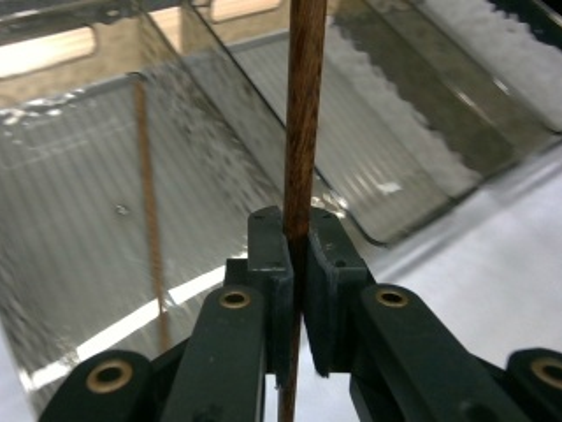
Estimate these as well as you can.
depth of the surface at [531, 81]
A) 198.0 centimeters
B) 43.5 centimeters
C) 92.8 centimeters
B
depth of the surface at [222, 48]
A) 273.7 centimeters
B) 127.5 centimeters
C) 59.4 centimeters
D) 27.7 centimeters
D
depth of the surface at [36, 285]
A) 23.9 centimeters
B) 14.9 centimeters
A
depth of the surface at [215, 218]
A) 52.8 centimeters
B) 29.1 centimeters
B
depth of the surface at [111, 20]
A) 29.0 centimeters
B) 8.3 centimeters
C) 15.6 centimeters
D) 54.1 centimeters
A
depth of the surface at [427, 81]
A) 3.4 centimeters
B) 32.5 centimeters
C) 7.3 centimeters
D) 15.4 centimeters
B
